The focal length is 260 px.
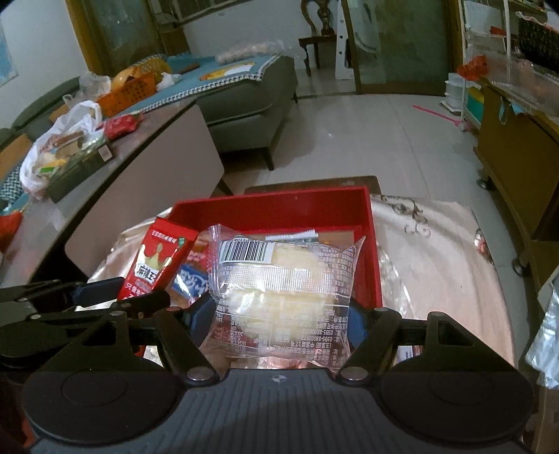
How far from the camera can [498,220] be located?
1.955ft

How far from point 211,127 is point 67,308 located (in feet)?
2.754

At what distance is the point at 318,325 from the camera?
113 mm

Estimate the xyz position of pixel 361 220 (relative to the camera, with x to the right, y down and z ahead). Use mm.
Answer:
(114, -22, 349)

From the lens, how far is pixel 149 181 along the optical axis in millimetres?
537

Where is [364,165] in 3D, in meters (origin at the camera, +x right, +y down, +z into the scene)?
(0.325, -0.271, 0.929)

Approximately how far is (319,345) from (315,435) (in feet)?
0.254

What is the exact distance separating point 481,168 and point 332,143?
666 mm

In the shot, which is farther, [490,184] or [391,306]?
[490,184]

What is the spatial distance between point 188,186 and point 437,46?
5.720ft

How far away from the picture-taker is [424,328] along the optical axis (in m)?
0.078

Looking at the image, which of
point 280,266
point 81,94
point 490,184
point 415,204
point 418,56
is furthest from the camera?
point 418,56

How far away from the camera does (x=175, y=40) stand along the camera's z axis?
2.211 m

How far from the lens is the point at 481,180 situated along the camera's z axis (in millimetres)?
708

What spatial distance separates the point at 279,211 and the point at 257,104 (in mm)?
598

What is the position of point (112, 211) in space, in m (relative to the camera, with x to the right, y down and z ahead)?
(-0.327, -0.051, 0.437)

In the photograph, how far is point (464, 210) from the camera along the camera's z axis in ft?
1.095

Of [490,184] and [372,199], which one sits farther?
[490,184]

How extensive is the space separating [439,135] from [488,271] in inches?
40.17

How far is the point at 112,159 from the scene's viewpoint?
18.57 inches

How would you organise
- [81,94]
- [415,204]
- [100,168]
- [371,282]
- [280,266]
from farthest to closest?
1. [81,94]
2. [100,168]
3. [415,204]
4. [371,282]
5. [280,266]

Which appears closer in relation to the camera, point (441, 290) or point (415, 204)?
point (441, 290)

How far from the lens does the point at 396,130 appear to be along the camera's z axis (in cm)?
108.0
